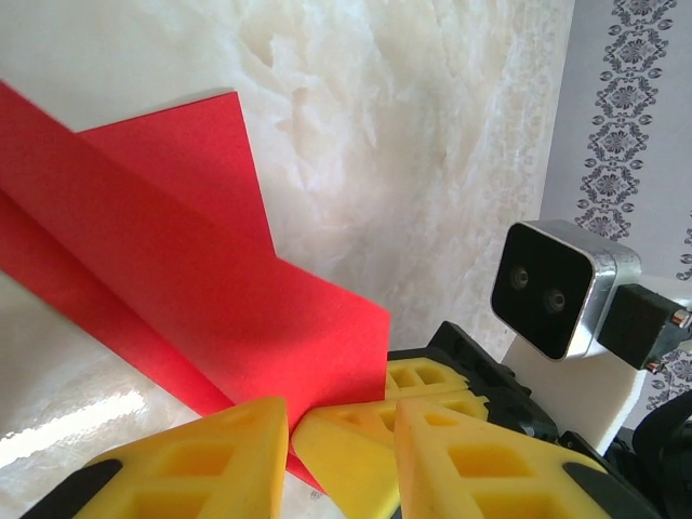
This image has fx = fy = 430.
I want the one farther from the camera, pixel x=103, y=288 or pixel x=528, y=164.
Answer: pixel x=528, y=164
